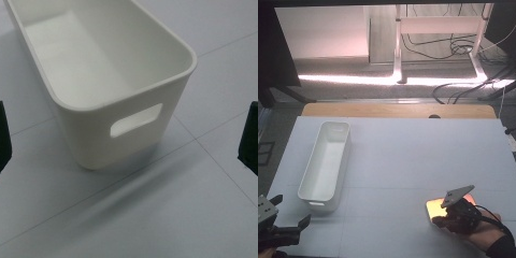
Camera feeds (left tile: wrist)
* **nearer of the spot at pixel [4, 175] and the spot at pixel [26, 84]:** The spot at pixel [4, 175]
* **distance the white bin at [107, 79] to the spot at pixel [119, 170]:** 11.2 centimetres
* **distance from camera to the white bin at [107, 79]:** 26.8 centimetres
